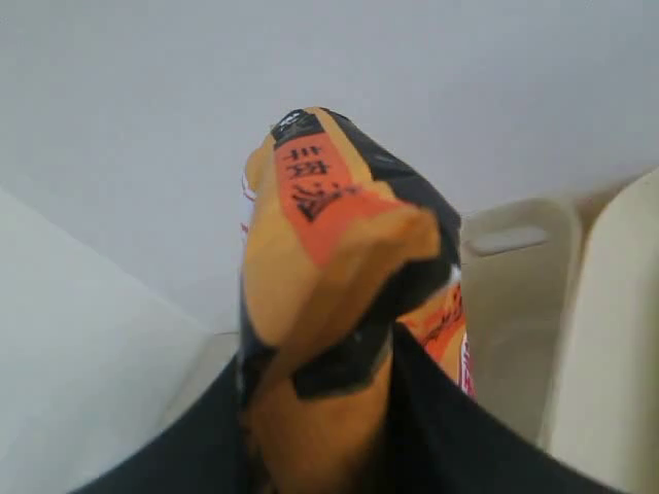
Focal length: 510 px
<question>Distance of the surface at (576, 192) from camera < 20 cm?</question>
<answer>no</answer>
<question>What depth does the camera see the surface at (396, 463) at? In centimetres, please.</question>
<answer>6.7 cm</answer>
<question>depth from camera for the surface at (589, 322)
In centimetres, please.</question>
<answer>28.7 cm</answer>
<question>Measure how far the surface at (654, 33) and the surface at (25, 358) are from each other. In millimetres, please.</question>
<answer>935 mm</answer>
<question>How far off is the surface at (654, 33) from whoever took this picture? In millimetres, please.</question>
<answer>251 mm</answer>
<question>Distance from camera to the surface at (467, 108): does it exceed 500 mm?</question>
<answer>no</answer>
